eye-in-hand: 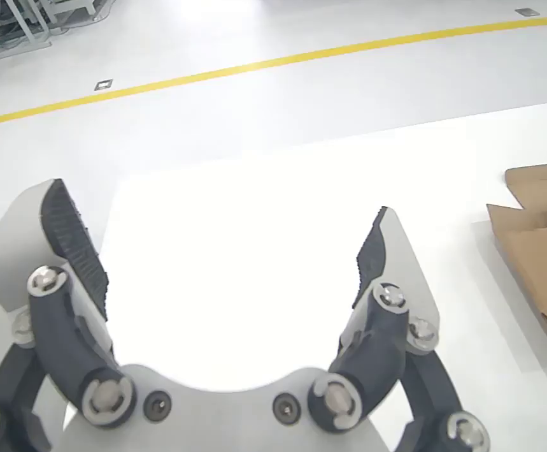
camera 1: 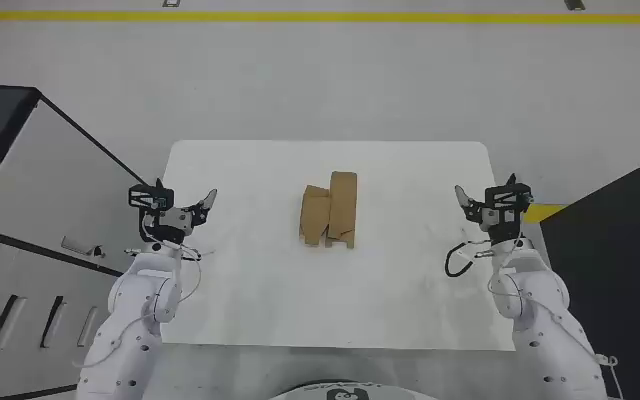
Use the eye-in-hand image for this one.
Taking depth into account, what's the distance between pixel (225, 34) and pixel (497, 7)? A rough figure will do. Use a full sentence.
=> The real-world distance between pixel (225, 34) and pixel (497, 7) is approximately 1.9 m.
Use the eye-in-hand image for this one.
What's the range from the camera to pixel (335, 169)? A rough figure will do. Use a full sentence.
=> Looking through the camera, pixel (335, 169) is about 0.4 m away.
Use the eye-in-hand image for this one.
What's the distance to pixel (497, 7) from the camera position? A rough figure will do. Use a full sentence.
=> The camera is separated from pixel (497, 7) by 2.1 m.
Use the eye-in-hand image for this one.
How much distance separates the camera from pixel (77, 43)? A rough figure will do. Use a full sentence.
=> As far as I can tell, pixel (77, 43) is 2.4 m from the camera.
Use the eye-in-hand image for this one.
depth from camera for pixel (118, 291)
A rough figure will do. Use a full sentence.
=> The range from the camera to pixel (118, 291) is 0.3 m.
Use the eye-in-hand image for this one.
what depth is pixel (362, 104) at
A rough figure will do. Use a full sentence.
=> Seen from the camera, pixel (362, 104) lies at a depth of 1.6 m.
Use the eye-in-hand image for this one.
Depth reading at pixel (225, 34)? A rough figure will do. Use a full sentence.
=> The camera sees pixel (225, 34) at a depth of 2.1 m.
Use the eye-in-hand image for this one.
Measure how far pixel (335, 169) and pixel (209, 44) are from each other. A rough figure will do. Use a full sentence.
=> The estimated distance from pixel (209, 44) to pixel (335, 169) is 2.1 m.
